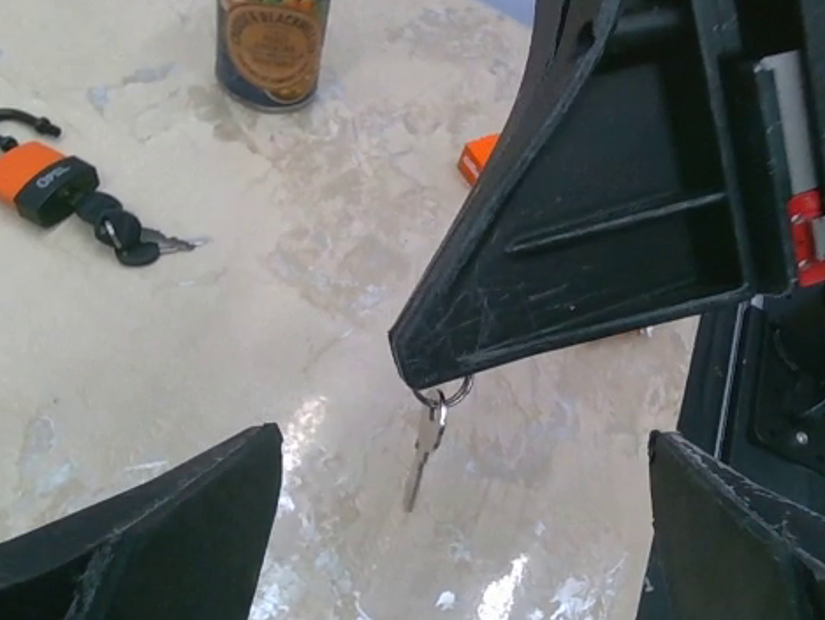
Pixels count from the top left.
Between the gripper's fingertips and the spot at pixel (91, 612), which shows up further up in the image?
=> the gripper's fingertips
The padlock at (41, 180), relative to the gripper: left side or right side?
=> left
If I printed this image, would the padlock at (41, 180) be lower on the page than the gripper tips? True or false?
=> false
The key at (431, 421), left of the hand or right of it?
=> left
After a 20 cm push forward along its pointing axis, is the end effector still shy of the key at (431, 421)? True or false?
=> false
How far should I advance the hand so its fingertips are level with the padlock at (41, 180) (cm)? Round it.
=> about 24 cm
